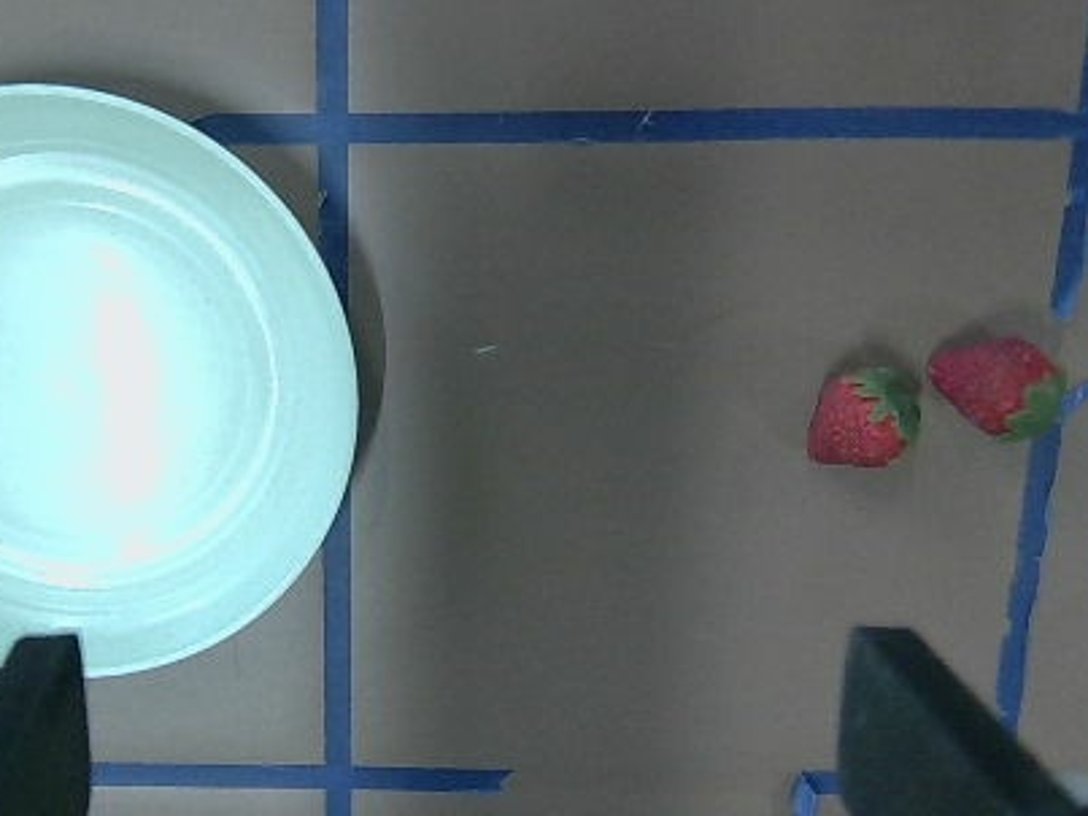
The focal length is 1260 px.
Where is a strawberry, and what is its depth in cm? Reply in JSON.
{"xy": [867, 409], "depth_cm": 39.2}
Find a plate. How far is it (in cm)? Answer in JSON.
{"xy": [52, 360], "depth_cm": 42.1}
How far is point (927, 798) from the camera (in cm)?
12.3
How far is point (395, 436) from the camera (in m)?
0.429
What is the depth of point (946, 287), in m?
0.410
